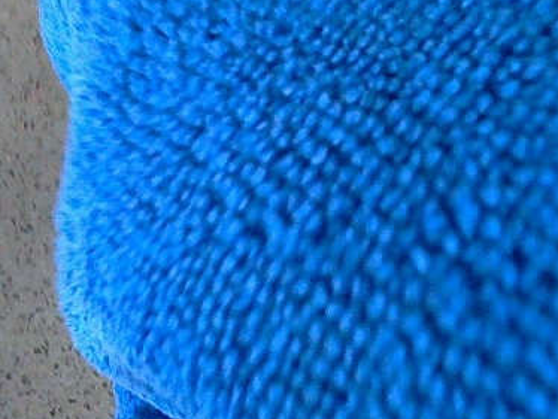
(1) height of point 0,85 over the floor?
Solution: 0.0 cm.
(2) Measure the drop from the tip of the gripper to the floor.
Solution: 11.6 cm.
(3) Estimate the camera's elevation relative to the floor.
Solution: 21.9 cm.
